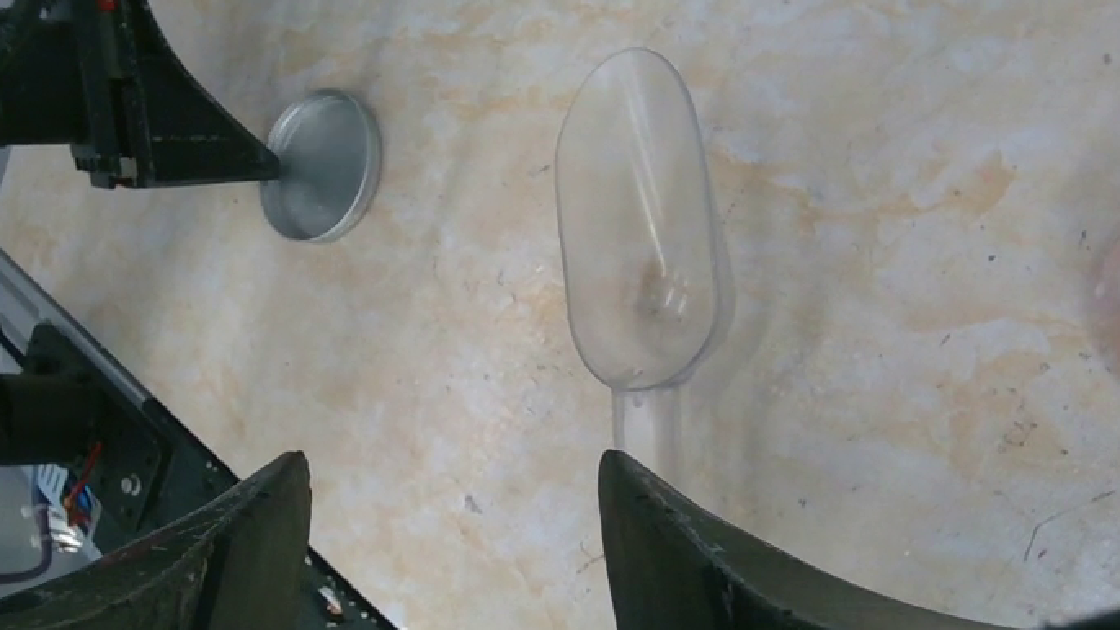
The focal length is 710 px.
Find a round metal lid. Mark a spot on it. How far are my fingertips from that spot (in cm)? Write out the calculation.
Where the fingertips would meet: at (455, 464), depth: about 14.9 cm
Round metal lid: at (327, 142), depth: about 39.0 cm
Forward = object depth - fingertip depth = 39.0 - 14.9 = 24.1 cm
Right of the fingertips: about -7.7 cm
Down from the fingertips: about -14.5 cm
Total distance = sqrt(forward^2 + right^2 + down^2) = sqrt(24.1^2 + (-7.7)^2 + (-14.5)^2) = 29.2 cm
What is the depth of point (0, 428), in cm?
43.3
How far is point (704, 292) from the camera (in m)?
0.277
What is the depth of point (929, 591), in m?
0.231
